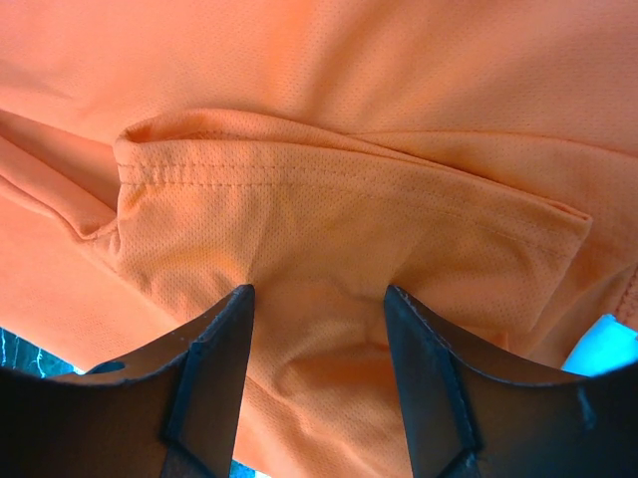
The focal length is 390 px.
viewer distance to point 16,328 (centimeters) = 20
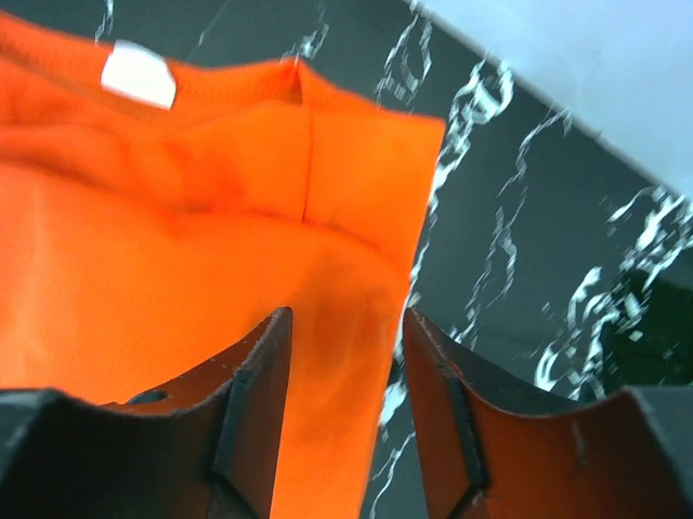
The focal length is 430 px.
viewer distance to point 321,51 (centimeters) = 20
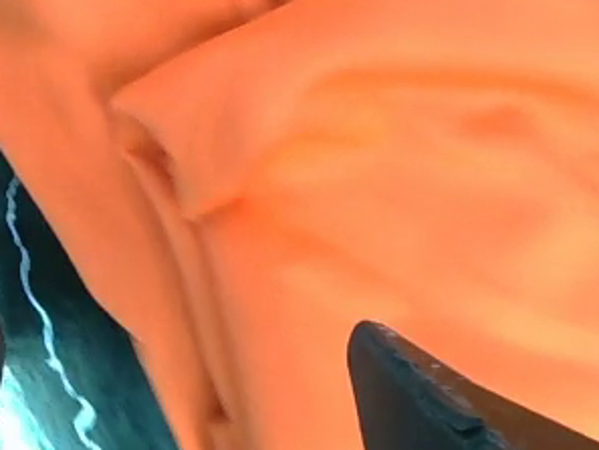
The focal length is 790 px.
viewer distance to point 579,69 (centimeters) = 19
